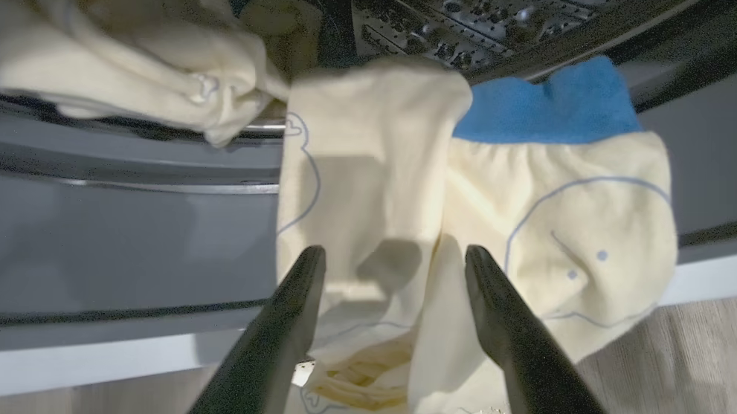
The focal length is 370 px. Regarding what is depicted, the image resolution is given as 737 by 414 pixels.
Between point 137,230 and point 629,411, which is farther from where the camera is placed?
point 629,411

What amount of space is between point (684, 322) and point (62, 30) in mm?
734

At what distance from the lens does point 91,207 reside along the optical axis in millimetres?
147

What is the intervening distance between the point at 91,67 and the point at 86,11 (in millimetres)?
25

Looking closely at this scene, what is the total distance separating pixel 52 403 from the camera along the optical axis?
440 millimetres

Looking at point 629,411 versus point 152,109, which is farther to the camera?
point 629,411

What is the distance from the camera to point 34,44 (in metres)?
0.112

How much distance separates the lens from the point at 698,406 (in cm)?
47.2

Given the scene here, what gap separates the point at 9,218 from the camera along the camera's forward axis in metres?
0.131

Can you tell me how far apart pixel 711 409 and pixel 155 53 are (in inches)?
29.46

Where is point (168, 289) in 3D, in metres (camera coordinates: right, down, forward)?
(-0.082, 0.034, 0.157)

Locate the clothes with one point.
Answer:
[570,240]

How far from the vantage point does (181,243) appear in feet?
0.525

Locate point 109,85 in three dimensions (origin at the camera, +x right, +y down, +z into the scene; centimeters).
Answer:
(-8.6, -4.0, 12.5)

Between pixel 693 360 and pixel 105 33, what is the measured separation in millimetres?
736

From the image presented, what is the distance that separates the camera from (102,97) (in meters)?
0.125

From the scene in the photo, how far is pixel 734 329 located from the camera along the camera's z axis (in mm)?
514
